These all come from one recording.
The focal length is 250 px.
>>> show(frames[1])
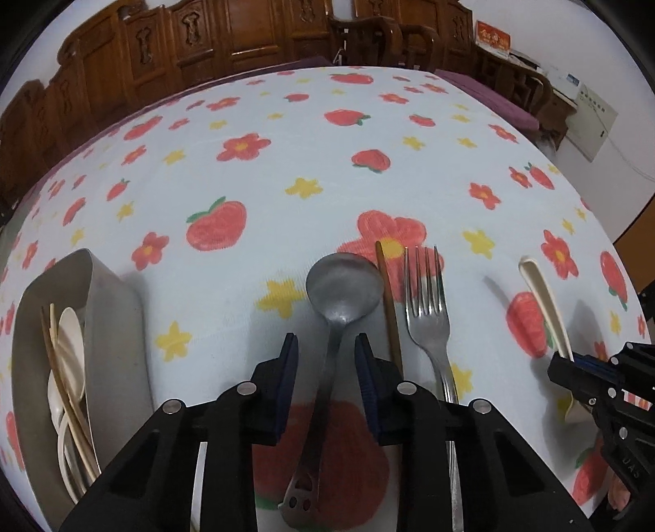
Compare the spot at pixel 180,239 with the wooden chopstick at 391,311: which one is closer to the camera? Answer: That would be the wooden chopstick at 391,311.
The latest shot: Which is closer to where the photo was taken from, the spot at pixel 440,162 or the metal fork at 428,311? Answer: I'd say the metal fork at 428,311.
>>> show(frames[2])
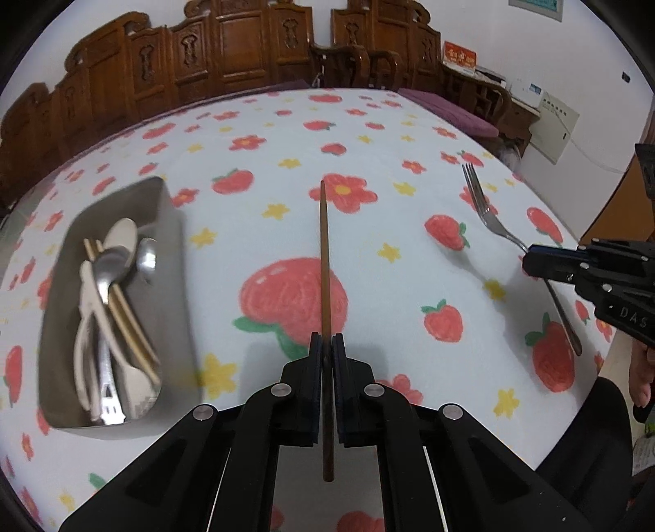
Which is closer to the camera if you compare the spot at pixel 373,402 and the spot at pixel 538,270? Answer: That would be the spot at pixel 373,402.
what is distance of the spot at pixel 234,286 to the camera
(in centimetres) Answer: The depth is 18.4 centimeters.
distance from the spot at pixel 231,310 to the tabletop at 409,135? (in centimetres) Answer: It comes to 40.1 centimeters.
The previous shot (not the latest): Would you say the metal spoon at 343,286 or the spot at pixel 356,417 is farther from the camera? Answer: My answer is the metal spoon at 343,286.
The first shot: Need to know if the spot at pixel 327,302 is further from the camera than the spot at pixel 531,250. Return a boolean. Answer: false
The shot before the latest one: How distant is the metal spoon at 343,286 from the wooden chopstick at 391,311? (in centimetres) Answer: Roughly 3.1 centimeters.
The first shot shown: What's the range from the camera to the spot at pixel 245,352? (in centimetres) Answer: Roughly 12.8 centimeters from the viewpoint.
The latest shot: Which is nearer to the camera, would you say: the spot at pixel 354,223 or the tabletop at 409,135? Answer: Looks like the spot at pixel 354,223.
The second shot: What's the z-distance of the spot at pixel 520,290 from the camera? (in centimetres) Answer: Maybe 19.8 centimeters.
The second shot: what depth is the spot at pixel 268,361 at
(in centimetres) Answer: Close to 15.3 centimeters.
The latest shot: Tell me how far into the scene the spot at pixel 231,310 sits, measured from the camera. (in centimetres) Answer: 17.2 centimeters.
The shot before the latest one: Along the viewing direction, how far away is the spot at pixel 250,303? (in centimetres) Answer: Somewhere near 14.2 centimeters.
